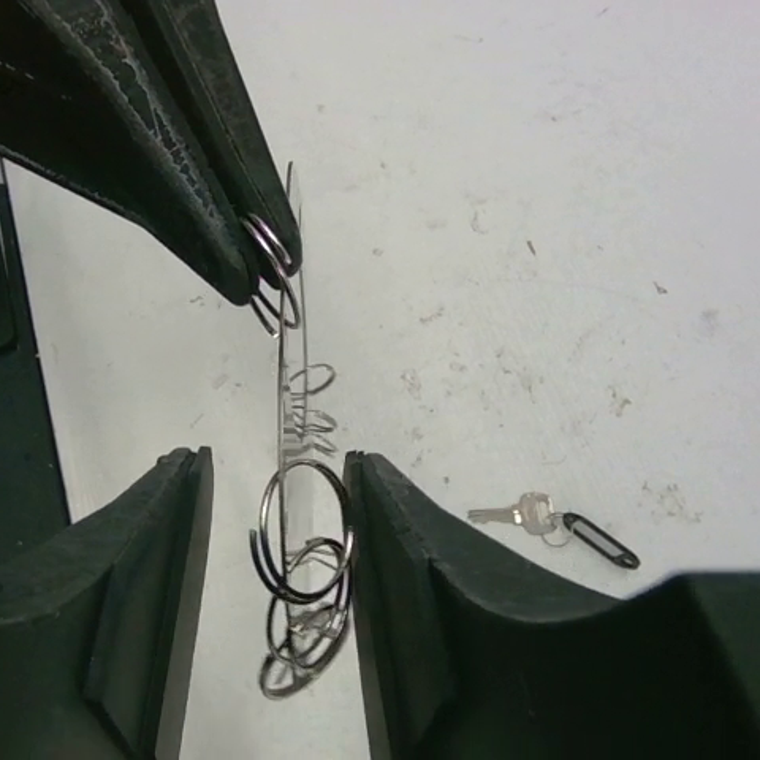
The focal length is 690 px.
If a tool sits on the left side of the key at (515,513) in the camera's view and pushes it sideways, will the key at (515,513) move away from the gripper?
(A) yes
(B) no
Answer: A
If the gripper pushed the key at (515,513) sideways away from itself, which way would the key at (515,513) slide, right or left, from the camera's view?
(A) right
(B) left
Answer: A
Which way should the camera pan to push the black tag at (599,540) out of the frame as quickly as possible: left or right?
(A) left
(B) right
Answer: A
